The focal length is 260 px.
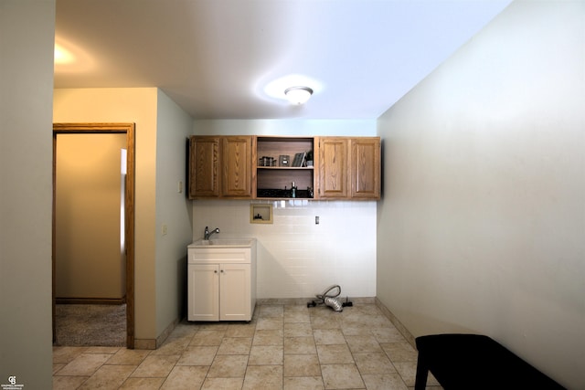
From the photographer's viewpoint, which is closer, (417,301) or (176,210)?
(417,301)

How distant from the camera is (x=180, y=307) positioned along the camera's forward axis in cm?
333

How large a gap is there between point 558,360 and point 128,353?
329 centimetres

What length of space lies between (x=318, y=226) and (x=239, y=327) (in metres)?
1.68

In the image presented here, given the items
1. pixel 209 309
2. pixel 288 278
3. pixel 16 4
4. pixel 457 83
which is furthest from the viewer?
pixel 288 278

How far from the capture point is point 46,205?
1193 millimetres

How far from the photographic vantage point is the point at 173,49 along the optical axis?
2.02m

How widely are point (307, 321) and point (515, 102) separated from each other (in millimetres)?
2981

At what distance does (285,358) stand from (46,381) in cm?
183

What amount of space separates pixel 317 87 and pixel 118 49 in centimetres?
174

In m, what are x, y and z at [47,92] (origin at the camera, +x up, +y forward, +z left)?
(0.46, 1.18, 1.11)

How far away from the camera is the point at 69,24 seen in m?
1.70

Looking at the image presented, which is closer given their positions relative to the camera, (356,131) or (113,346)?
(113,346)

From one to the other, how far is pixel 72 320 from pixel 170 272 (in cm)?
157

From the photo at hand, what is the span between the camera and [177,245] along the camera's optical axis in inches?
127

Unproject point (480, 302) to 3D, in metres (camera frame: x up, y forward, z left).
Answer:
(-0.73, 1.77, -1.27)

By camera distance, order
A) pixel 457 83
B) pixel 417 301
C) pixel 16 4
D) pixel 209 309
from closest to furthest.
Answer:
pixel 16 4 → pixel 457 83 → pixel 417 301 → pixel 209 309

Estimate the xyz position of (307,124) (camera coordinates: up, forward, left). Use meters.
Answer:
(1.03, 3.84, -0.22)

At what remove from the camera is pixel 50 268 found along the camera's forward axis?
3.94ft

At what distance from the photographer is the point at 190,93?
2.88m

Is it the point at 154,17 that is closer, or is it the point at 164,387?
the point at 154,17

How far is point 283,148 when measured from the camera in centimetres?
386

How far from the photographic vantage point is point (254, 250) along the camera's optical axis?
143 inches
